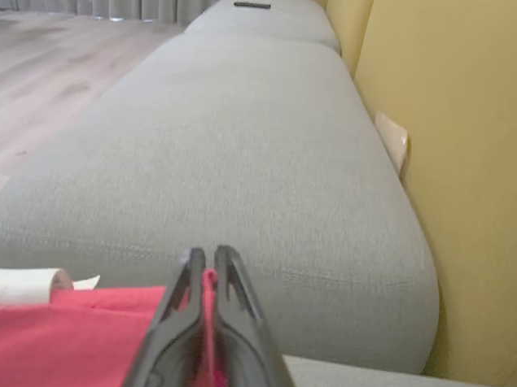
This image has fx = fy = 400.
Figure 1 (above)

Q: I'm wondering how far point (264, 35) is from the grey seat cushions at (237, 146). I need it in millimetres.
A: 872 millimetres
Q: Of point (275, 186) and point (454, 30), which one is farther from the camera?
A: point (454, 30)
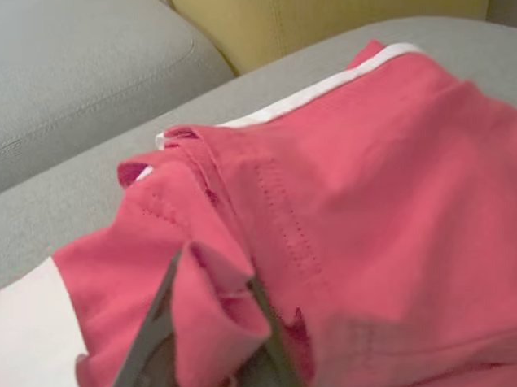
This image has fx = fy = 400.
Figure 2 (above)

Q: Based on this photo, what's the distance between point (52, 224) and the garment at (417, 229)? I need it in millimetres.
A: 200 millimetres
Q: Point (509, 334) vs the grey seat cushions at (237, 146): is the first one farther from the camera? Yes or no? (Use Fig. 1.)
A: no
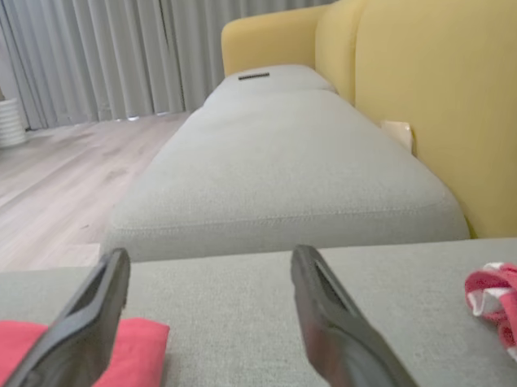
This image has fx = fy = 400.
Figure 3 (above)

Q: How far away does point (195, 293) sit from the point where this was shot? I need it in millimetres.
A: 338 millimetres
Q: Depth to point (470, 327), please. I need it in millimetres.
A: 278 millimetres
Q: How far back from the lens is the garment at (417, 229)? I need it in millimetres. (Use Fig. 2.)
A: 123 millimetres
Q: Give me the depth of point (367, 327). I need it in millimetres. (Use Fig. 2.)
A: 98 millimetres
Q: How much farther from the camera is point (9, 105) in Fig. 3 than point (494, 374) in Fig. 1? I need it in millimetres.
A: 2625 millimetres
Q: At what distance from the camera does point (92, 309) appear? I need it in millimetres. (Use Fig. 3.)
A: 78 millimetres
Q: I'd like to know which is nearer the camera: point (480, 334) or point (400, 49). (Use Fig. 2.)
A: point (480, 334)
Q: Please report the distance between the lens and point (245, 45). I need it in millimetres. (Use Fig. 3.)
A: 2808 millimetres
